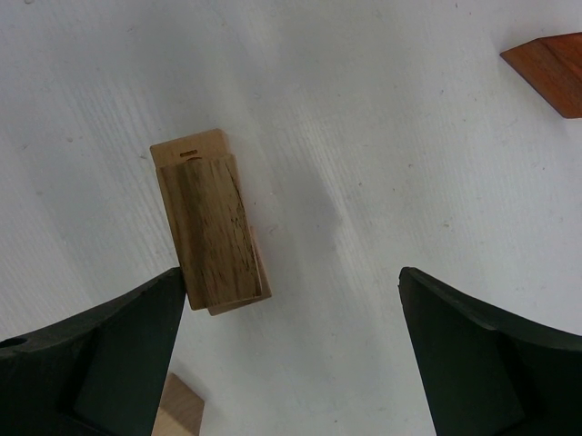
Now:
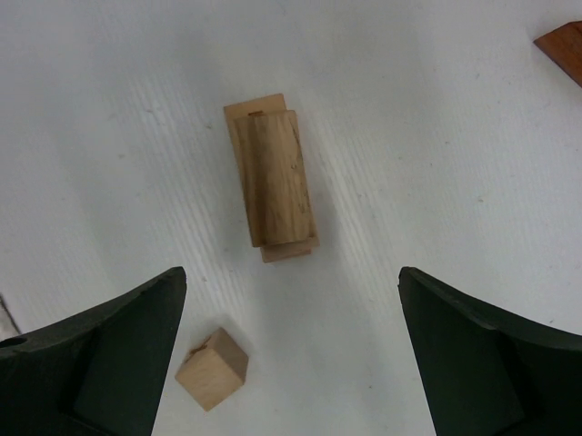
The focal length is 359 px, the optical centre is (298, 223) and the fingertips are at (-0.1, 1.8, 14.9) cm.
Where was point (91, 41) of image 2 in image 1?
out of view
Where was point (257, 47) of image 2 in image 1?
[194, 64]
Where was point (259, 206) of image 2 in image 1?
[196, 266]
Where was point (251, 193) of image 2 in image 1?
[185, 252]
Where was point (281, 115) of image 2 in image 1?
[216, 160]
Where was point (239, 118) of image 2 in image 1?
[166, 166]
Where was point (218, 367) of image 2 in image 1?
[167, 424]
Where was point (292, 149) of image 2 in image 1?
[231, 199]
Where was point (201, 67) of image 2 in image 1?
[129, 89]
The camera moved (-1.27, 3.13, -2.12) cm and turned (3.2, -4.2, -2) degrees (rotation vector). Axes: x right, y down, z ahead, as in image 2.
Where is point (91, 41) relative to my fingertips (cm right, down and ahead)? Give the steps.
In image 1: out of view, so can't triangulate
Estimated depth ≈ 20.5 cm
Right of the camera ≈ -12.0 cm
Down from the camera ≈ -10.6 cm
From the fingertips = (right, down, depth) - fingertips = (-12.0, -10.6, 20.5) - (-0.1, 1.8, 14.9) = (-11.9, -12.4, 5.6) cm
Would closing now pinch that exact spot? no
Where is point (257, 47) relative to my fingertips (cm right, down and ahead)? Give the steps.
In image 1: (194, 64)
Lens distortion: small
With the camera's turn undone = (194, 64) rotated by (-3.2, 4.2, 2) degrees = (229, 87)
Shift in y = 87 - 47 = 40 px
Pixels from centre = 87 - 223 = -136 px
Depth = (focal length × move down - pixels from centre × move ahead) / shift = (359 × 3.13 - (-136) × (-2.12)) / 40 = (1123.67 - 288.32) / 40 = 835.35 / 40 = 20.9 cm
Right of the camera = (x - centre x) × depth / focal length = (257 - 298) × 20.9 / 359 = -2.4 cm
Down from the camera = (y - centre y) × depth / focal length = (47 - 223) × 20.9 / 359 = -10.2 cm
From the fingertips = (right, down, depth) - fingertips = (-2.4, -10.2, 20.9) - (-0.1, 1.8, 14.9) = (-2.3, -12.0, 6.0) cm
Would closing now pinch that exact spot? no
